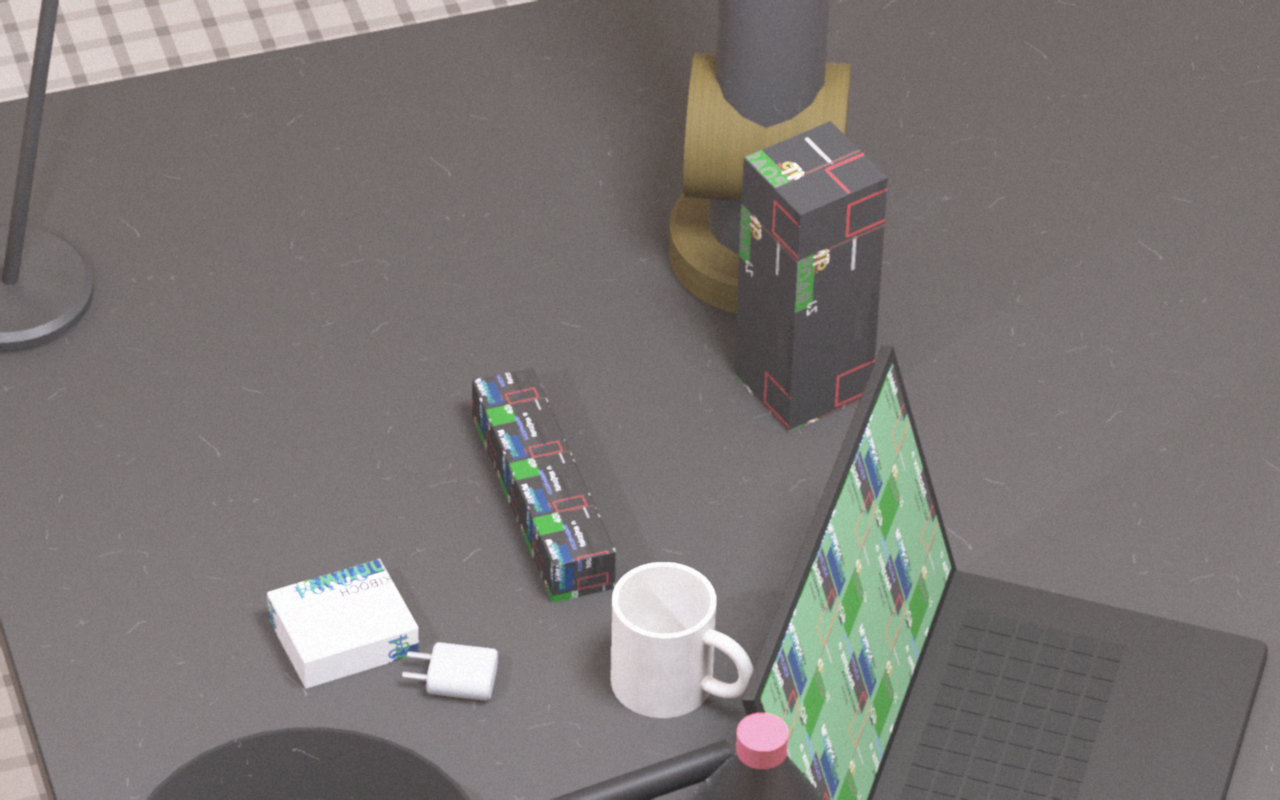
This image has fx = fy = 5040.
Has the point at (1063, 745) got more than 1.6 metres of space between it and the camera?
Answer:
yes
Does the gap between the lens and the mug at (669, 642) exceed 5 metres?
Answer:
no
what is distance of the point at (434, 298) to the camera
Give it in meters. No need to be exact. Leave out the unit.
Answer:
3.7
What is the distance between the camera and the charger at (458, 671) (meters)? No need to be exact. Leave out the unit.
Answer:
3.4
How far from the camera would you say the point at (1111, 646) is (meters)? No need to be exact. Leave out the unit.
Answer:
3.4
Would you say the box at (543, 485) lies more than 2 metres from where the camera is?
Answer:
yes
